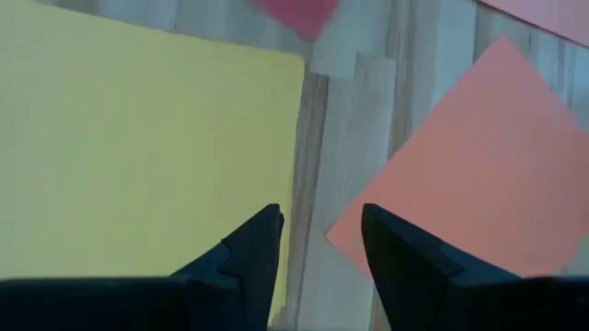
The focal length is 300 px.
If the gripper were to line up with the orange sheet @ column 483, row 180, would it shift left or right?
That's right.

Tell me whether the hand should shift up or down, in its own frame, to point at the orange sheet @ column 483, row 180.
Go down.

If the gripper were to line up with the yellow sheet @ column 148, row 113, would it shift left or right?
That's left.

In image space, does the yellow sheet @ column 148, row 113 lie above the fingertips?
Yes.

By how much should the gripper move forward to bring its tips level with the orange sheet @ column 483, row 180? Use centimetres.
Around 20.8 centimetres to go.

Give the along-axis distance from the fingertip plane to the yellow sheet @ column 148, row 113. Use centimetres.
I'd say 16.3 centimetres.

